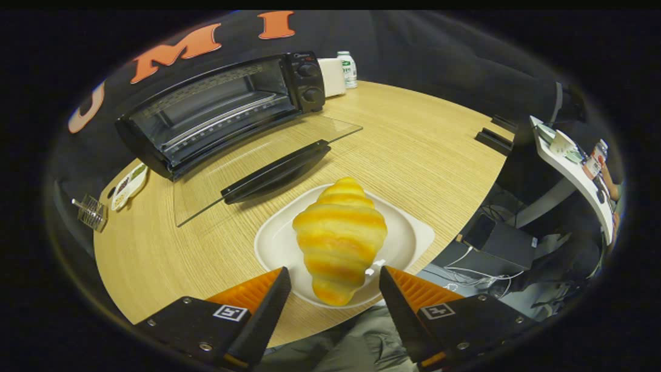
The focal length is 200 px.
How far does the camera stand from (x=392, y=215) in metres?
0.201

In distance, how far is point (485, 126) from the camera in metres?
0.366

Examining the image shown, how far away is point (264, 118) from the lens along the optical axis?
35.5 cm

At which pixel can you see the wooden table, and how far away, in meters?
[427,153], 0.282 meters

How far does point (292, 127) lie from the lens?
36.7 centimetres

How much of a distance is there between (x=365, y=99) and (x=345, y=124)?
0.672ft

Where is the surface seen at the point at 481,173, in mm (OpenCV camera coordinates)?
(232, -28, 241)

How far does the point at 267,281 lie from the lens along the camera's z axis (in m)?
0.116

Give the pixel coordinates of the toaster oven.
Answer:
(214, 114)

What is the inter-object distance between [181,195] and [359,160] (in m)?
0.290

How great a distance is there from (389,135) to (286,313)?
33.1 cm

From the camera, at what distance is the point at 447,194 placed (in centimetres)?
21.9

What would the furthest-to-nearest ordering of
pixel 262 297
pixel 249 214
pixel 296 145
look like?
pixel 296 145, pixel 249 214, pixel 262 297

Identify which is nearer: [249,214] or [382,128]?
[249,214]

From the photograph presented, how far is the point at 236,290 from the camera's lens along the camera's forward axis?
0.315 ft

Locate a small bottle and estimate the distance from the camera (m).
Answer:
(347, 69), 0.546 m

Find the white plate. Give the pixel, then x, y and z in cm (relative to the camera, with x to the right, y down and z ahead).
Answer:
(415, 235), at (8.3, 5.5, 17.7)

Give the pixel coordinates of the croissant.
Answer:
(338,238)

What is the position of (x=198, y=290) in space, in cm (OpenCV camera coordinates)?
(-14.7, 12.7, 15.2)

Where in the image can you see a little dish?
(130, 185)

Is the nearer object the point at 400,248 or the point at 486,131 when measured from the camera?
the point at 400,248

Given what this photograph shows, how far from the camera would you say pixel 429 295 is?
3.29 inches

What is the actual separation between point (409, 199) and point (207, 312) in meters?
0.225
